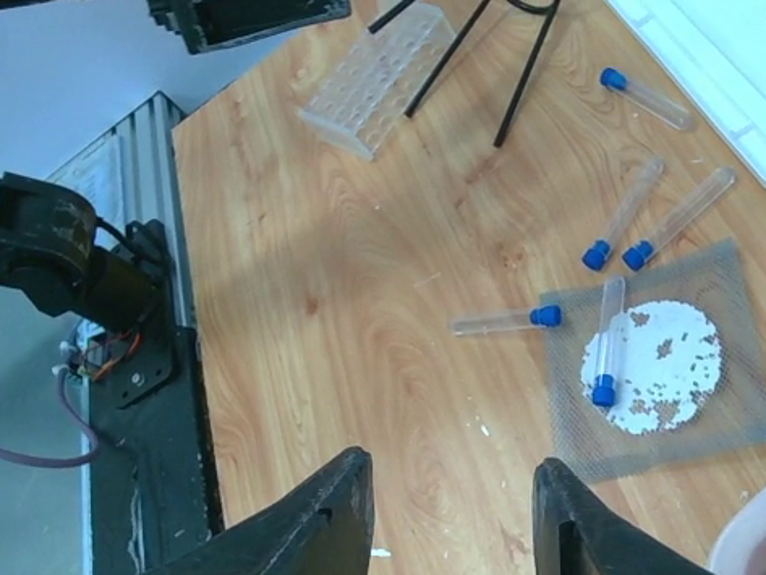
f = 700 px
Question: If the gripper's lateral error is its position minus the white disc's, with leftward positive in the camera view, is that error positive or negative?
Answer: positive

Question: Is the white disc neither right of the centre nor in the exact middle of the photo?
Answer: no

